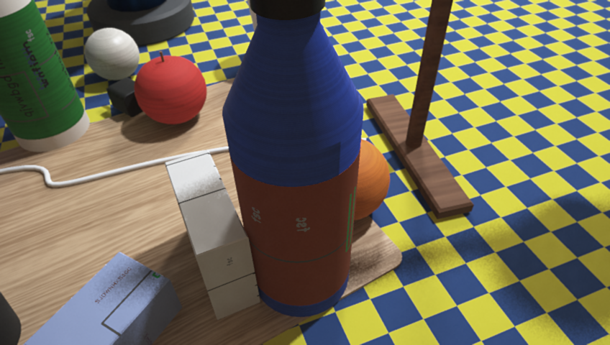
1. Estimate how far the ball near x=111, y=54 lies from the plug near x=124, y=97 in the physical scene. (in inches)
2.8 inches
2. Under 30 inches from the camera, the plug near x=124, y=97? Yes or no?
Yes
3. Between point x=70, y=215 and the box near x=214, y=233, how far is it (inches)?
6.9 inches
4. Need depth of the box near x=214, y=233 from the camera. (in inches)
9.5 inches
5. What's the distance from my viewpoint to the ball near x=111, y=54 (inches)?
18.1 inches
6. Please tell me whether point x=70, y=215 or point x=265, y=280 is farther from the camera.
Point x=70, y=215
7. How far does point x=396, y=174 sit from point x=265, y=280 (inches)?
6.6 inches
